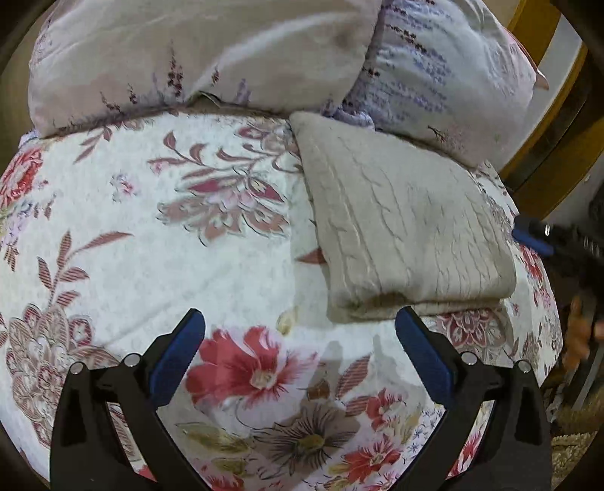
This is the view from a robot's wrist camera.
Point to the floral bedspread. Write "can't see it" for anything that's not in the picture. 189,242
how far is the spot at 273,212 from the spot at 250,317 in real life
Give it in inches. About 3.3 in.
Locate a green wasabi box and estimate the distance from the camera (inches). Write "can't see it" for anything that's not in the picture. can't see it
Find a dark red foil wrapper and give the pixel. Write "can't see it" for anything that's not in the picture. can't see it
If I'm looking through this camera, how far away is the spot at 280,283 (inches)? About 6.0 in.
